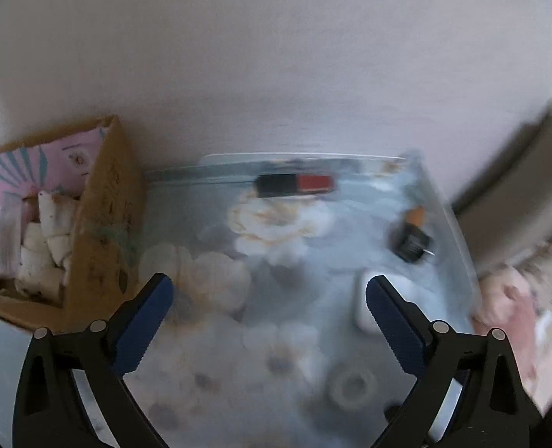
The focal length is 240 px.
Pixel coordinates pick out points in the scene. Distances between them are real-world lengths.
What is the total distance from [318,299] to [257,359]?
7.5 centimetres

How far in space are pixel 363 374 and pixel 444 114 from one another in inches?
11.44

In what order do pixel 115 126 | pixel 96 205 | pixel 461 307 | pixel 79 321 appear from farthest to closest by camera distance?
pixel 461 307
pixel 115 126
pixel 96 205
pixel 79 321

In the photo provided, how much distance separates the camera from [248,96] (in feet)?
0.603

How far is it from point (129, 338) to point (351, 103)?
0.240m

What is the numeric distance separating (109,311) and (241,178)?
18.5 cm

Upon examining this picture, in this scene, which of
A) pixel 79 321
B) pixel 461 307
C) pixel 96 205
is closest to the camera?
pixel 79 321

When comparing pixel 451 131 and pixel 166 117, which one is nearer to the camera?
pixel 166 117

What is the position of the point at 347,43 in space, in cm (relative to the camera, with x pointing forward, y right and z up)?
(14.6, 5.9, 14.5)

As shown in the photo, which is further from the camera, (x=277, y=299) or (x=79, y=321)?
(x=277, y=299)

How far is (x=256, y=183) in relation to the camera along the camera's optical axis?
250 mm

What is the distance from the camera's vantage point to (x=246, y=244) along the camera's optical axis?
0.222 m

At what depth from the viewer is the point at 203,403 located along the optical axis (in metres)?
0.149

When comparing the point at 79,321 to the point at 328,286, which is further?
the point at 328,286

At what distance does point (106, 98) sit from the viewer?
15.1 centimetres

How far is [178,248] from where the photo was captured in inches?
8.44

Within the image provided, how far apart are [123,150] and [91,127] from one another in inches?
1.68

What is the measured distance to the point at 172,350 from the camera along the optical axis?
0.169 m

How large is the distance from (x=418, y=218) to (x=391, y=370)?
169 mm

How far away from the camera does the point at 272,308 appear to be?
0.198 metres

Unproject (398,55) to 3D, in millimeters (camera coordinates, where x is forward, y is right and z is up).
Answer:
(153, 111, 149)

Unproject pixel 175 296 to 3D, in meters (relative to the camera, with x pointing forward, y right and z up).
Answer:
(0.192, -0.088, -0.065)

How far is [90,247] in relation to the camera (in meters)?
0.120
